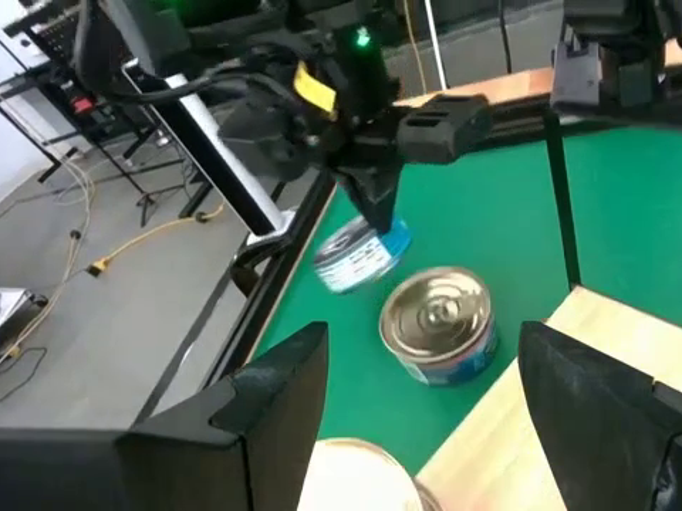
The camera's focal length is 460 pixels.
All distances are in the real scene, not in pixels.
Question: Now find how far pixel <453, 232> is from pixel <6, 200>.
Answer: roughly 397 centimeters

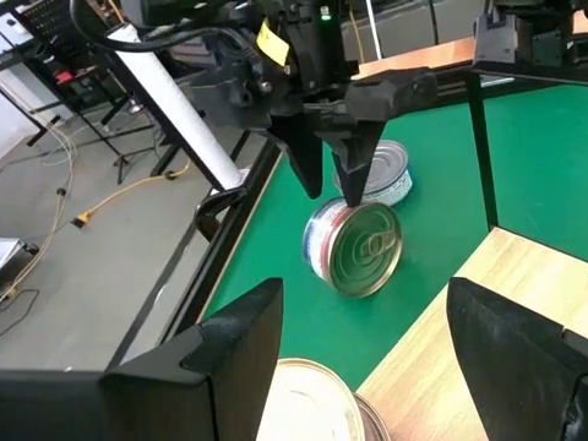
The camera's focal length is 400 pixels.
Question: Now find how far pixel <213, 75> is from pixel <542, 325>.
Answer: roughly 22 centimeters

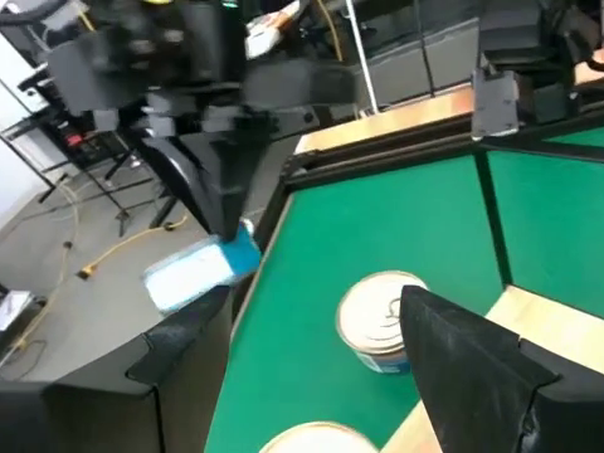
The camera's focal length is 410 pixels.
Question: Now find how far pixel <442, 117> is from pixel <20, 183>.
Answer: roughly 387 centimeters

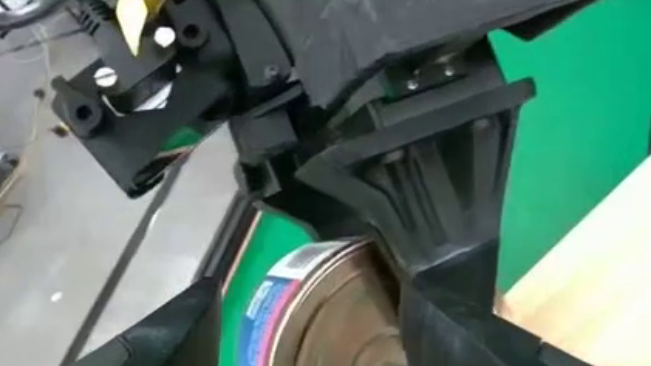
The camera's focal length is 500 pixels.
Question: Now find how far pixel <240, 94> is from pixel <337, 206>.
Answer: roughly 6 centimeters

